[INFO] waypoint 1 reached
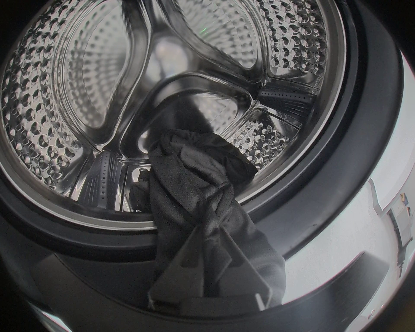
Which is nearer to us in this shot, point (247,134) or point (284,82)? Point (284,82)
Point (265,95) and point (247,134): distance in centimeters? Approximately 11.4 centimeters
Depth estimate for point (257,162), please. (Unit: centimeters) Approximately 25.8 centimeters
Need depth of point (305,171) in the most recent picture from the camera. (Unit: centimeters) Approximately 10.3 centimeters
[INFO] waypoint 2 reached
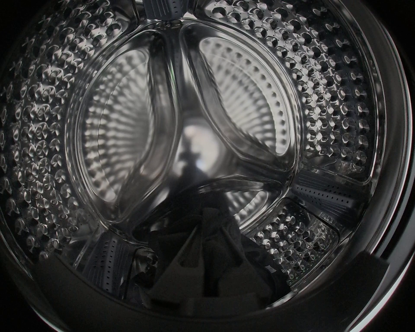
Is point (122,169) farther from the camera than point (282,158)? No
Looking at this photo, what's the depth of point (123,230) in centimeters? Approximately 18.8 centimeters
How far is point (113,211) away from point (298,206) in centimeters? Approximately 40.9 centimeters
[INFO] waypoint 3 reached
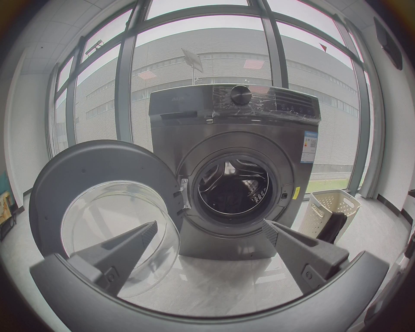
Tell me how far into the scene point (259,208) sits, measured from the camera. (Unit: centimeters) Approximately 45.0 centimeters
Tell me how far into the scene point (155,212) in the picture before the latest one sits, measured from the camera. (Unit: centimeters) Approximately 18.7 centimeters
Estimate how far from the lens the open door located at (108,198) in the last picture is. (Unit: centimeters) Approximately 18.3 centimeters
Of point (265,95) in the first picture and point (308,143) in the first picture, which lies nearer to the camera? Point (308,143) in the first picture
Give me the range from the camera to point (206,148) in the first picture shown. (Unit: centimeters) Approximately 22.3 centimeters
